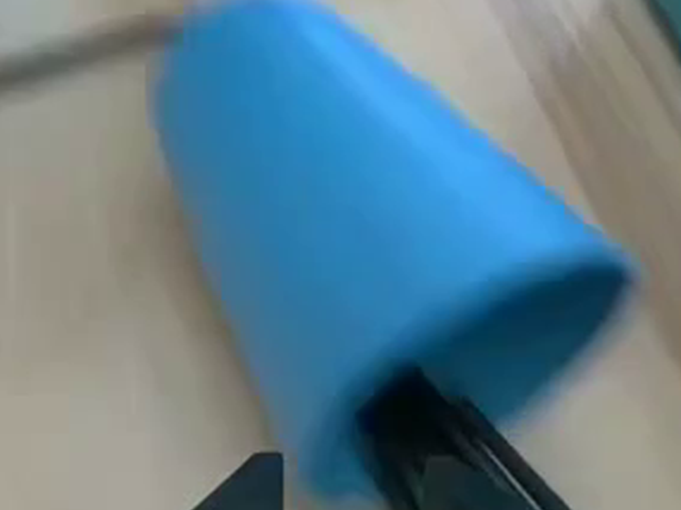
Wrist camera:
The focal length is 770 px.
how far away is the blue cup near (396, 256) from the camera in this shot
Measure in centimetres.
14.0 cm
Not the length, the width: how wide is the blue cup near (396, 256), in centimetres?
7.1 cm
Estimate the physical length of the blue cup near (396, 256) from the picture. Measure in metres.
0.122 m
